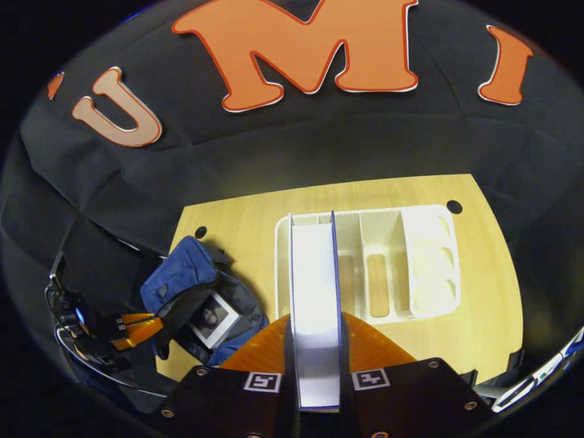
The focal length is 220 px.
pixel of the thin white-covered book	(313, 301)
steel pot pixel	Not found.
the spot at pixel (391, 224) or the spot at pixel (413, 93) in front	spot at pixel (413, 93)
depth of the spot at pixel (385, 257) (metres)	0.510
